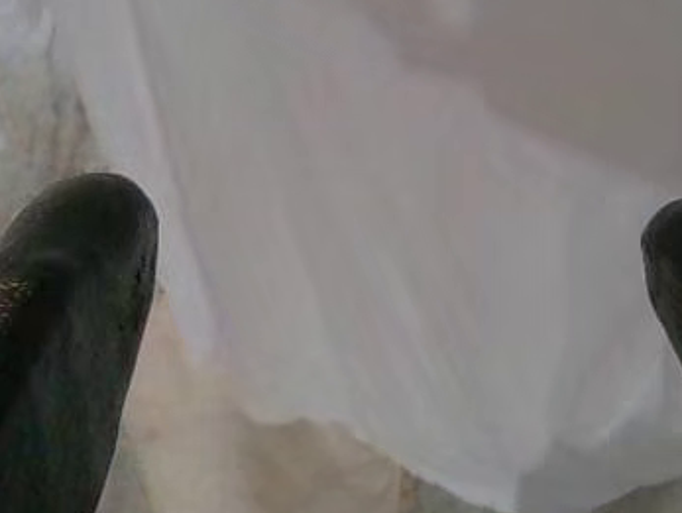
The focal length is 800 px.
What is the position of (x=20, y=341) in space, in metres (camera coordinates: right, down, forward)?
(-0.027, 0.007, 0.068)

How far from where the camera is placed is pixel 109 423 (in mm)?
87

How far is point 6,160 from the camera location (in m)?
0.916

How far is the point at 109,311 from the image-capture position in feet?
0.274

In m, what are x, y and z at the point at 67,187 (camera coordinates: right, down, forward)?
(-0.032, -0.008, 0.094)

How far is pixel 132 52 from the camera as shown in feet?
1.137

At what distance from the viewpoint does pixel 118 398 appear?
0.091m

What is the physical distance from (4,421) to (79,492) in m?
0.019

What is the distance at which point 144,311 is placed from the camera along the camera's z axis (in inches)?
3.90

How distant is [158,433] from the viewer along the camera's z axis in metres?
0.758

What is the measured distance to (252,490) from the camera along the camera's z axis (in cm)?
72.8

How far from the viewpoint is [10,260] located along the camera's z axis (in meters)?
0.078

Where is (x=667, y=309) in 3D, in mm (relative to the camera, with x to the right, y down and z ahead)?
(41, 7, 100)
